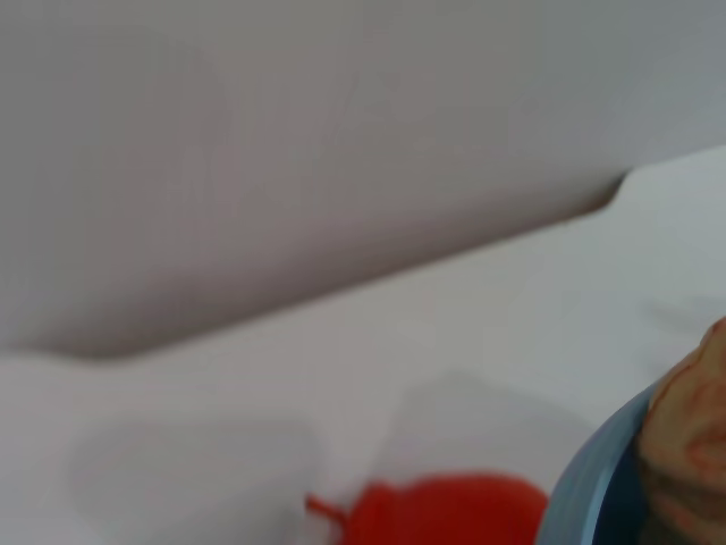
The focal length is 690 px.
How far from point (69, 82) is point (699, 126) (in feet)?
1.36

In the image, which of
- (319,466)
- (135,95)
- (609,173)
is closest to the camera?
(135,95)

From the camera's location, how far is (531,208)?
17.98 inches

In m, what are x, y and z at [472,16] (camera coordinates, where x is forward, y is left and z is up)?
(0.311, -0.052, 0.116)

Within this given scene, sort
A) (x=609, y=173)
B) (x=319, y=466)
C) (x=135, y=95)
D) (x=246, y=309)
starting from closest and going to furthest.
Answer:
(x=135, y=95) < (x=319, y=466) < (x=246, y=309) < (x=609, y=173)

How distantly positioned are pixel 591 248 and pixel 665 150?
113 millimetres

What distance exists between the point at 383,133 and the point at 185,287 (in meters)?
0.13

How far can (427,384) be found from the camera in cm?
35.0

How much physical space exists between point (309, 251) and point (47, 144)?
0.501 feet

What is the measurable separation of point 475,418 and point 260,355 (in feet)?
0.37

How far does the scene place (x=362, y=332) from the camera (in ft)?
1.19

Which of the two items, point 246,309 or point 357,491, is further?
point 246,309

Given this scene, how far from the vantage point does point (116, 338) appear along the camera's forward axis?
0.36 metres

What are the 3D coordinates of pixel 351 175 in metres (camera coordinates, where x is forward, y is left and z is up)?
(0.353, 0.002, 0.051)

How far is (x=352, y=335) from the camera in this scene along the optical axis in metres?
0.36

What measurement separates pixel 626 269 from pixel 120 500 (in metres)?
0.31

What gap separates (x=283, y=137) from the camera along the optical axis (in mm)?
313

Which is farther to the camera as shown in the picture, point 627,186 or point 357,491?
point 627,186

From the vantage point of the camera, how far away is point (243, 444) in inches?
12.61

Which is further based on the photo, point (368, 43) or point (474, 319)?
point (474, 319)

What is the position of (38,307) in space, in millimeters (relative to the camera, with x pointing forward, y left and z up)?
(320, 146, -15)

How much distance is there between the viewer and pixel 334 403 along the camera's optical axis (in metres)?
0.34

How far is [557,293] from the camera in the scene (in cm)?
40.0
